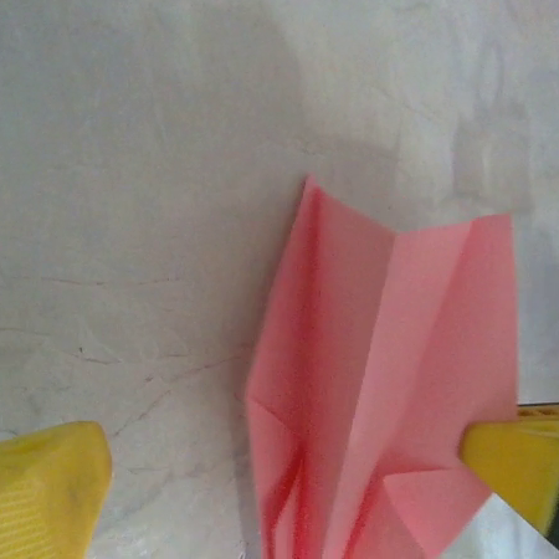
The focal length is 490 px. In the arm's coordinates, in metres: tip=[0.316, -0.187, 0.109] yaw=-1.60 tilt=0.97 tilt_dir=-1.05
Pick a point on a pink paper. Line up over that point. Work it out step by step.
Pink paper: pixel (344, 450)
Going straight down, the gripper lands at: (109, 377)
Gap right in the image ≈ 0.076 m
Gap up in the image ≈ -0.039 m
Image right, in the arm's axes = (cos(yaw), sin(yaw)) = (cos(-1.60), sin(-1.60)) = (-0.029, -1.000)
Image up, in the arm's axes = (-sin(yaw), cos(yaw)) = (1.000, -0.029)
Move = gap right × image right + gap up × image up = 0.076 × (-0.029, -1.000) + (-0.039) × (1.000, -0.029) = (-0.041, -0.075) m
Target = tip + move = (0.316, -0.187) + (-0.041, -0.075) = (0.275, -0.262) m
Distance to move = √((-0.041)² + (-0.075)²) = 0.085 m
Lined up to begin with (within 0.02 m)? 0.085 ≥ 0.02, so no
